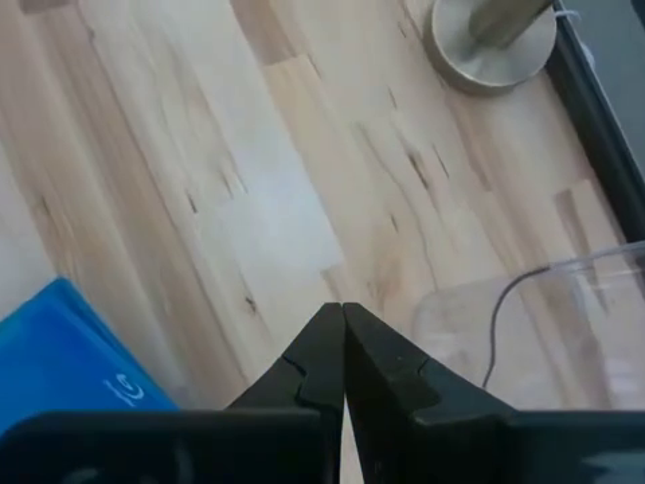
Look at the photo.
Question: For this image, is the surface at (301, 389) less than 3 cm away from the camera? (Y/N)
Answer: N

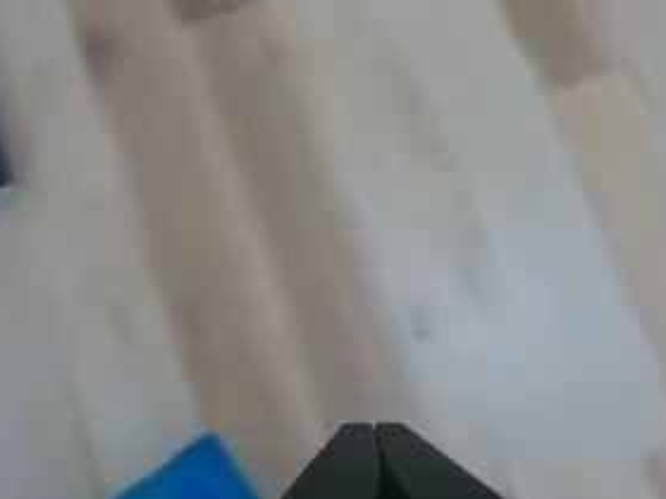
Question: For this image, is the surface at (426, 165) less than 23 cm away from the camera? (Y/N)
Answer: N

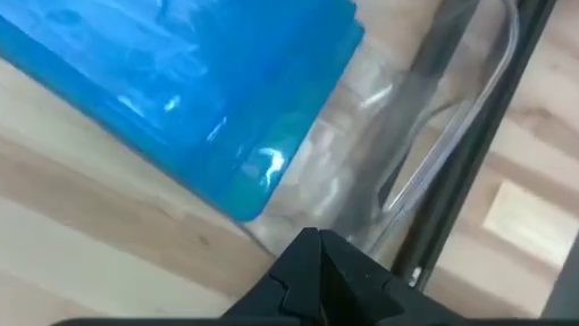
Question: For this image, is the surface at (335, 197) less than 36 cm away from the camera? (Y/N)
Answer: Y

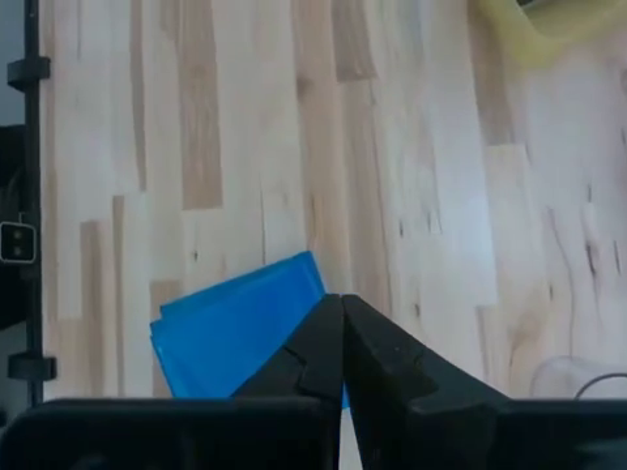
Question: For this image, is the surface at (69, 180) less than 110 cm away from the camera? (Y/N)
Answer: Y

